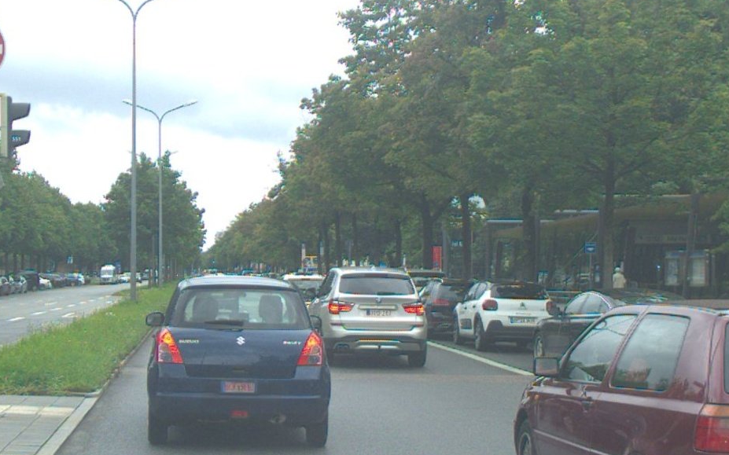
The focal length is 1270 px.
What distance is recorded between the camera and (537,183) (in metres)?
29.4

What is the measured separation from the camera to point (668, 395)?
22.0 ft

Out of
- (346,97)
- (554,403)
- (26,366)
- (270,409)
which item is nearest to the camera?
(554,403)

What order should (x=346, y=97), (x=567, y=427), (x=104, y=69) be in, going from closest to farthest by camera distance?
(x=567, y=427)
(x=104, y=69)
(x=346, y=97)

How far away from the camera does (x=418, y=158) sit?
41365 mm

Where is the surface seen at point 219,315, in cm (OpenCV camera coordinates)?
(-128, 74, 1115)

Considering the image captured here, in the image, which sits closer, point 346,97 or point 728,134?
point 728,134

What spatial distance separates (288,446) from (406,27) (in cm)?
4074

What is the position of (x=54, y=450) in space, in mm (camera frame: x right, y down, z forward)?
(-2620, 1806, 10549)

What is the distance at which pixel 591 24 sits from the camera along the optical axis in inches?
1109

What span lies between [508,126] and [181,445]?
1626 centimetres

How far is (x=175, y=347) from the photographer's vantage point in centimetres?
1089

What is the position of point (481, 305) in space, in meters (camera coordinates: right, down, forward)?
(2.47, 1.58, 27.30)

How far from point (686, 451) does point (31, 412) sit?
28.1 feet

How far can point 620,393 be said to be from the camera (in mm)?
7374

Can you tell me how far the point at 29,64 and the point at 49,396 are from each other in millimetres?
4172

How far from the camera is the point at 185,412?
34.9 feet

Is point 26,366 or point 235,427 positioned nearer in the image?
point 235,427

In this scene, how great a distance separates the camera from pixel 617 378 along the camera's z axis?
26.6 ft

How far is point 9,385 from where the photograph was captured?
15.0 m

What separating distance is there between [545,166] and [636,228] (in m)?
23.2

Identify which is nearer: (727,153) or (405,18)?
(727,153)

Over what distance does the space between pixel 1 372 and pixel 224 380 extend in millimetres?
5727
